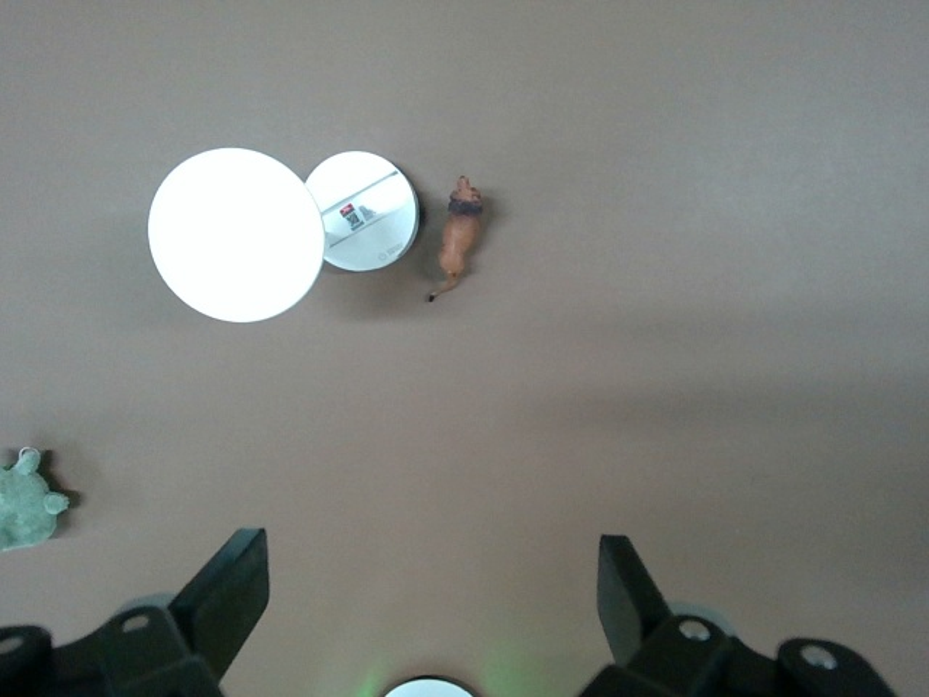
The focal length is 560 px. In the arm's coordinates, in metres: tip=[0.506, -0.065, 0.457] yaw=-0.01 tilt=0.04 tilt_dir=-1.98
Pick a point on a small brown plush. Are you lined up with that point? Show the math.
Small brown plush: at (462, 225)
Where the gripper would land: (466, 358)
Offset right in the image ≈ 0.000 m
Offset up in the image ≈ 0.138 m
Image right, in the arm's axes = (cos(yaw), sin(yaw)) = (cos(-0.01), sin(-0.01)) = (1.000, -0.010)
Image up, in the arm's axes = (-sin(yaw), cos(yaw)) = (0.010, 1.000)
Move = offset right × image right + offset up × image up = 0.000 × (1.000, -0.010) + 0.138 × (0.010, 1.000) = (0.001, 0.138) m
Goal = tip + move = (0.506, -0.065) + (0.001, 0.138) = (0.507, 0.073) m
Length of the move = √(0.001² + 0.138²) = 0.138 m
Lined up (within 0.02 m)? 0.138 ≥ 0.02, so no
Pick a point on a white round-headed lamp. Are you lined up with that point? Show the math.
White round-headed lamp: at (234, 218)
Where the gripper would land: (466, 358)
Offset right in the image ≈ -0.150 m
Offset up in the image ≈ 0.130 m
Image right, in the arm's axes = (cos(yaw), sin(yaw)) = (cos(-0.01), sin(-0.01)) = (1.000, -0.010)
Image up, in the arm's axes = (-sin(yaw), cos(yaw)) = (0.010, 1.000)
Move = offset right × image right + offset up × image up = -0.150 × (1.000, -0.010) + 0.130 × (0.010, 1.000) = (-0.149, 0.132) m
Goal = tip + move = (0.506, -0.065) + (-0.149, 0.132) = (0.357, 0.067) m
Length of the move = √((-0.149)² + 0.132²) = 0.199 m
Lined up (within 0.02 m)? 0.199 ≥ 0.02, so no
